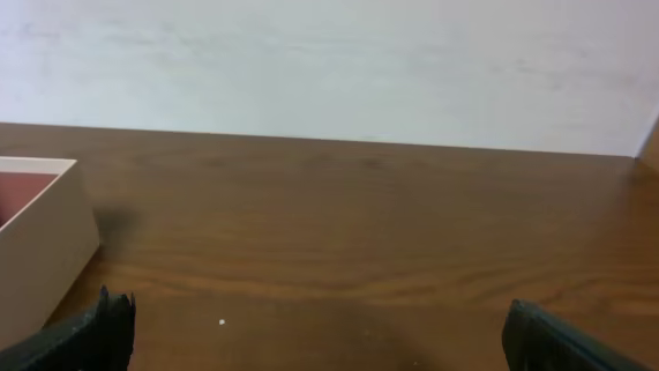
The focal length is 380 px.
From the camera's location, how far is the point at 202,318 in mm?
294

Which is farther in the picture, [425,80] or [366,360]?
[425,80]

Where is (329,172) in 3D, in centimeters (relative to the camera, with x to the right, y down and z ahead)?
(0.0, -1.7, 51.8)

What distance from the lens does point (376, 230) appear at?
411 millimetres

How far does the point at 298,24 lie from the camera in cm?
52.9

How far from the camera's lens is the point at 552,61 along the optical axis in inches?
22.10

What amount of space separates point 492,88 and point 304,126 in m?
0.295

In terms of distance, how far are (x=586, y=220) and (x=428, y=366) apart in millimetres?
318

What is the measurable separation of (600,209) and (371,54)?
36.8cm

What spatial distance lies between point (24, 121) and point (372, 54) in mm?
570

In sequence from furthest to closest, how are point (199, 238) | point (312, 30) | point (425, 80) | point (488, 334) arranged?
1. point (425, 80)
2. point (312, 30)
3. point (199, 238)
4. point (488, 334)

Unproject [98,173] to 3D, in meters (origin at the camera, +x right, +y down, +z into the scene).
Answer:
(-0.299, -0.015, 0.472)

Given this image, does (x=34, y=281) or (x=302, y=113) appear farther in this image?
(x=302, y=113)

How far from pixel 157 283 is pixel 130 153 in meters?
0.280

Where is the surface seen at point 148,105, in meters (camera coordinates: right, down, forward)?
(-0.287, -0.126, 0.584)

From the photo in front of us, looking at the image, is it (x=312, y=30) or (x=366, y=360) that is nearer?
(x=366, y=360)

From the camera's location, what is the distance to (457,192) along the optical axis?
498mm

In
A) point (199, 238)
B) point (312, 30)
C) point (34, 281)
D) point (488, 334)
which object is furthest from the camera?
point (312, 30)

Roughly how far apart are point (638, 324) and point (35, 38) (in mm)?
797

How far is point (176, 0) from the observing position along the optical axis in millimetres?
510

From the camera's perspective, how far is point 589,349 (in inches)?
2.74

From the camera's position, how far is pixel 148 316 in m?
0.291

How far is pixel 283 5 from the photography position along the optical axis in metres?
0.516
